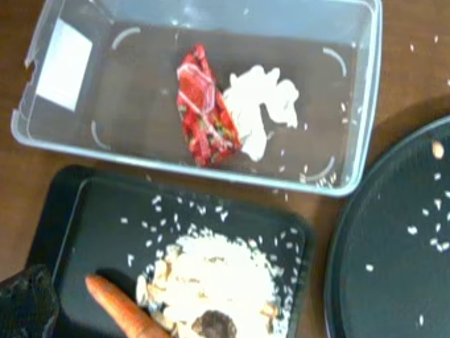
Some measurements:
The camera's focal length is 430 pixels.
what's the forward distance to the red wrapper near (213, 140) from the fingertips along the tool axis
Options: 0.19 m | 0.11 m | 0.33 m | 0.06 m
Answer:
0.33 m
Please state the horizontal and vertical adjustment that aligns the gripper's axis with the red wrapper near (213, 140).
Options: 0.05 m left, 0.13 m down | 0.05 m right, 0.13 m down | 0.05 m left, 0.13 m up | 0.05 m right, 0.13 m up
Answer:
0.05 m left, 0.13 m down
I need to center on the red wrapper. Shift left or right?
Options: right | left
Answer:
left
